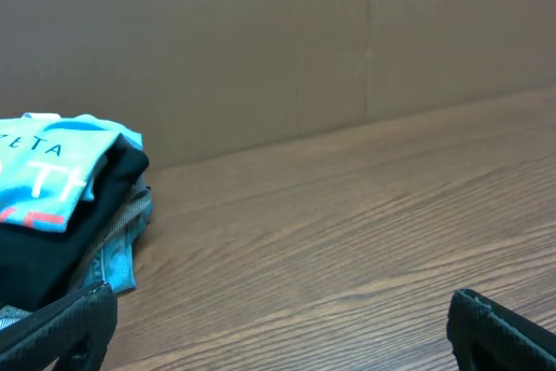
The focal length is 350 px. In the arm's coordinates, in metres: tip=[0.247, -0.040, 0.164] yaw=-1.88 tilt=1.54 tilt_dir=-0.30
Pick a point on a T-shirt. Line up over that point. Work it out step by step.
T-shirt: pixel (14, 261)
Where the gripper would land: below the picture
Gap right in the picture ~ -0.221 m
Gap up in the picture ~ 0.139 m
Picture right, in the arm's axes = (cos(yaw), sin(yaw)) = (cos(-1.88), sin(-1.88)) = (-0.304, -0.953)
Picture up, in the arm's axes = (-sin(yaw), cos(yaw)) = (0.953, -0.304)
Move = gap right * picture right + gap up * picture up = -0.221 * (-0.304, -0.953) + 0.139 * (0.953, -0.304) = (0.200, 0.168) m
Goal = tip + move = (0.247, -0.040) + (0.200, 0.168) = (0.447, 0.128) m
Length of the move = sqrt(0.200**2 + 0.168**2) = 0.261 m
Lined up to begin with (within 0.02 m)? 0.261 >= 0.02, so no
